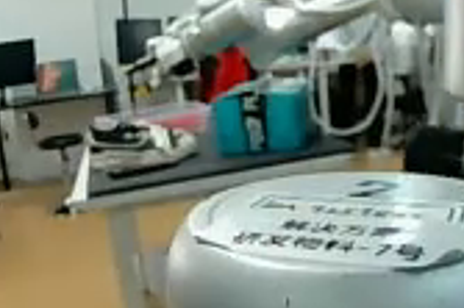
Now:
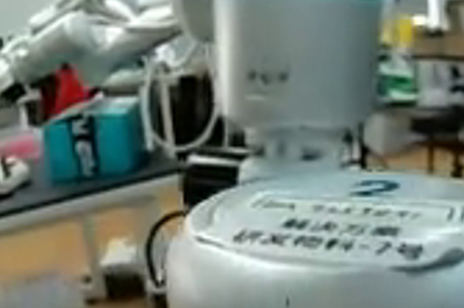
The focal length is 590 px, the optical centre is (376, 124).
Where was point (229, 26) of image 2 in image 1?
[461, 7]
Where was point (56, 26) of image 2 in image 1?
[229, 6]
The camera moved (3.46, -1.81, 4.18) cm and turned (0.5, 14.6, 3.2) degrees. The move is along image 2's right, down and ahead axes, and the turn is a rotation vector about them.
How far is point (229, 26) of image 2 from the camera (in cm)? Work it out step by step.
Match in image 1: (461, 7)
Lens distortion: small
Corrected for the turn = (461, 7) rotated by (-0.5, -14.6, -3.2) degrees = (303, 12)
Disparity in x = 303 - 229 = 74 px
Pixels from centre = 303 - 376 = -73 px
Depth = (focal length × move right - pixels from centre × move ahead) / disparity = (590 × 3.46 - (-73) × 4.18) / 74 = (2041.4 - (-305.14)) / 74 = 2346.54 / 74 = 31.7 cm
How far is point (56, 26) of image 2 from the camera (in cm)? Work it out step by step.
Match in image 1: (229, 6)
Lens distortion: too large to triangulate
Depth ≈ 128.6 cm
